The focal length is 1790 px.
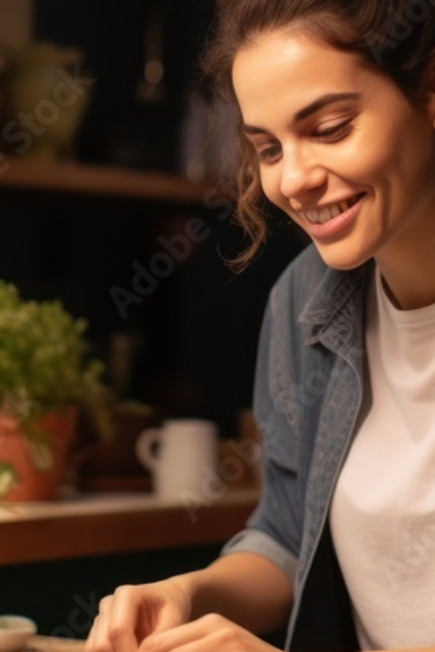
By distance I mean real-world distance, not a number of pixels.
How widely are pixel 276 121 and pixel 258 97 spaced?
30mm

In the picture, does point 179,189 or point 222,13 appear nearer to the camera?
point 222,13

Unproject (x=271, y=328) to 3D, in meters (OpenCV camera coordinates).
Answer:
(0.06, 0.00, 2.00)

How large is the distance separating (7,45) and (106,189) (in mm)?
394

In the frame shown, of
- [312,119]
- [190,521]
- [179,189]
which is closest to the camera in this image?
[312,119]

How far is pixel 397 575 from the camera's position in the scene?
176 centimetres

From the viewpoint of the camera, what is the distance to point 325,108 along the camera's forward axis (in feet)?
5.51

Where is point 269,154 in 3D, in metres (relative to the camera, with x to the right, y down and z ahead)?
(0.05, -0.17, 1.73)

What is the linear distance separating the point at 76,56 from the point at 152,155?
371mm

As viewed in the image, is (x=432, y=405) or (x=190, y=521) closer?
(x=432, y=405)

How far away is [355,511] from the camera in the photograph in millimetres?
1776

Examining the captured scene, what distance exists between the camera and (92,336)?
14.3ft

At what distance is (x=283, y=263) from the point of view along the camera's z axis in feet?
15.8

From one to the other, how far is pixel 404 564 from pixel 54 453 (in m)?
1.54

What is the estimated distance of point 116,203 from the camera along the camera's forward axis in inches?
168

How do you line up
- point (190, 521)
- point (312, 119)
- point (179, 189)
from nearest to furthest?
point (312, 119) < point (190, 521) < point (179, 189)

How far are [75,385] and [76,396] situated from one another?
3 centimetres

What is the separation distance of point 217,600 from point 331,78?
1.68 ft

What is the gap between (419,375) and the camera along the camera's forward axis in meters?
1.78

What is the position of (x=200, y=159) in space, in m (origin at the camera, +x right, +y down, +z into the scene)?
(-0.04, -0.40, 4.26)

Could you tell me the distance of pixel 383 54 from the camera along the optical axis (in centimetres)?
171

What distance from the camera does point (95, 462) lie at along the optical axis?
3575 millimetres
